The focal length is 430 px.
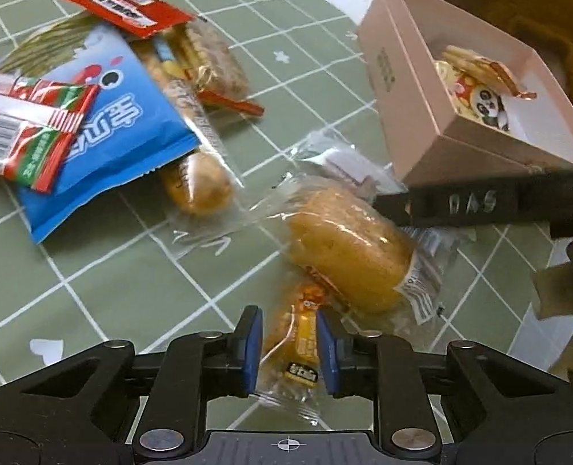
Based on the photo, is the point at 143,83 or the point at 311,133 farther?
the point at 311,133

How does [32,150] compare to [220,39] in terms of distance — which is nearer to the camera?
[32,150]

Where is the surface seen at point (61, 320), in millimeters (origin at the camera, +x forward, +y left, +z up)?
(169, 100, -40)

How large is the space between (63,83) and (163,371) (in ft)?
0.606

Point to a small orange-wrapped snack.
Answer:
(300,344)

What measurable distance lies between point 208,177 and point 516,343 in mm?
223

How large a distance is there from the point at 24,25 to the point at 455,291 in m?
0.360

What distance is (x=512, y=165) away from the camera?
0.847 feet

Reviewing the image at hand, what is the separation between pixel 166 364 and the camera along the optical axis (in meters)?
0.085

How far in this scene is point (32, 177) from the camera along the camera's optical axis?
17.6 centimetres

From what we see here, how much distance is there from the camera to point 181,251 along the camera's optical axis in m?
0.208

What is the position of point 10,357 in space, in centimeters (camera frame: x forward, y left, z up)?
(15.1, 11.9, -5.5)

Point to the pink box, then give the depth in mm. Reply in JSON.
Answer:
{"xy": [406, 76], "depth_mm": 287}

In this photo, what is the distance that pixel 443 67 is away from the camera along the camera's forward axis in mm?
349

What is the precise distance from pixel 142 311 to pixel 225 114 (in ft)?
0.467

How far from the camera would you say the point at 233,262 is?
8.45 inches

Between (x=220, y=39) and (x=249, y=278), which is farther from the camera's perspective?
(x=220, y=39)

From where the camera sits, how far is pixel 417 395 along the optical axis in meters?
0.073

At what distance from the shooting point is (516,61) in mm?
401
